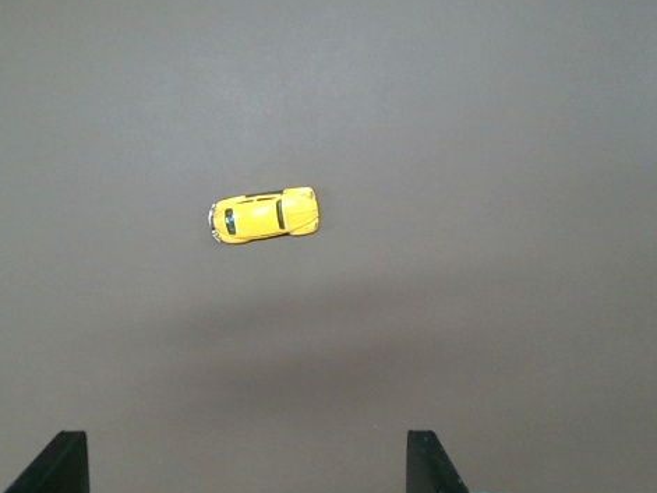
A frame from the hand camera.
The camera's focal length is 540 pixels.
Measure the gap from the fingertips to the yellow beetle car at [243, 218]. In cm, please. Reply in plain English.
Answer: The distance separating the yellow beetle car at [243, 218] from the fingertips is 37.8 cm.
